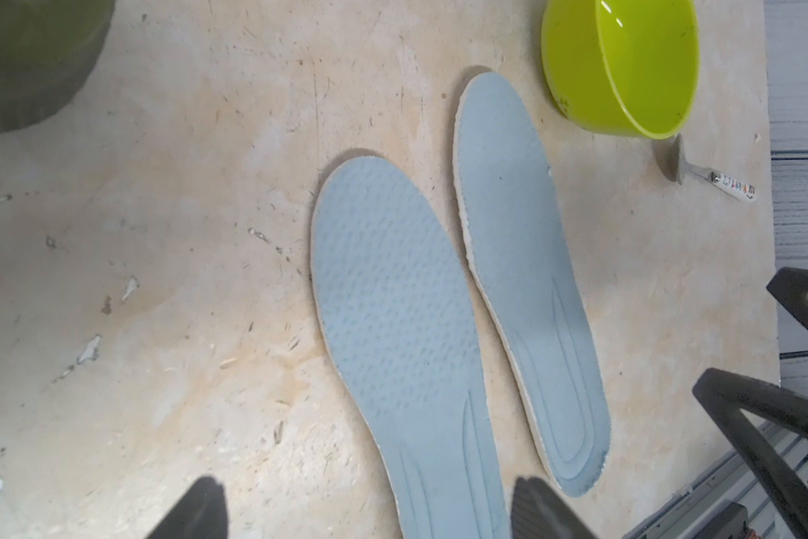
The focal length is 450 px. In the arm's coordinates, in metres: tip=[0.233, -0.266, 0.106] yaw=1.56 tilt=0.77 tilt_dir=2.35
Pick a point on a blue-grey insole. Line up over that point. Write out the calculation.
Blue-grey insole: pixel (392, 296)
Where the gripper would land: (215, 384)
Gap right in the image ≈ 0.080 m
Gap up in the image ≈ 0.027 m
Image right, in the arm's axes = (cos(yaw), sin(yaw)) = (cos(1.56), sin(1.56)) = (0.011, 1.000)
Image up, in the arm's axes = (-sin(yaw), cos(yaw)) = (-1.000, 0.011)
Move = gap right × image right + gap up × image up = 0.080 × (0.011, 1.000) + 0.027 × (-1.000, 0.011) = (-0.026, 0.080) m
New position = tip + move = (0.233, -0.266) + (-0.026, 0.080) = (0.207, -0.186) m
Distance to move = √((-0.026)² + 0.080²) = 0.084 m
Already lined up (within 0.02 m)? 0.084 ≥ 0.02, so no
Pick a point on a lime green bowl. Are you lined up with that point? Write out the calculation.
Lime green bowl: pixel (622, 53)
Where the gripper would land: (215, 384)
Gap right in the image ≈ 0.251 m
Gap up in the image ≈ 0.167 m
Image right, in the arm's axes = (cos(yaw), sin(yaw)) = (cos(1.56), sin(1.56)) = (0.011, 1.000)
Image up, in the arm's axes = (-sin(yaw), cos(yaw)) = (-1.000, 0.011)
Move = gap right × image right + gap up × image up = 0.251 × (0.011, 1.000) + 0.167 × (-1.000, 0.011) = (-0.164, 0.253) m
New position = tip + move = (0.233, -0.266) + (-0.164, 0.253) = (0.069, -0.013) m
Distance to move = √((-0.164)² + 0.253²) = 0.302 m
Lined up (within 0.02 m)? 0.302 ≥ 0.02, so no
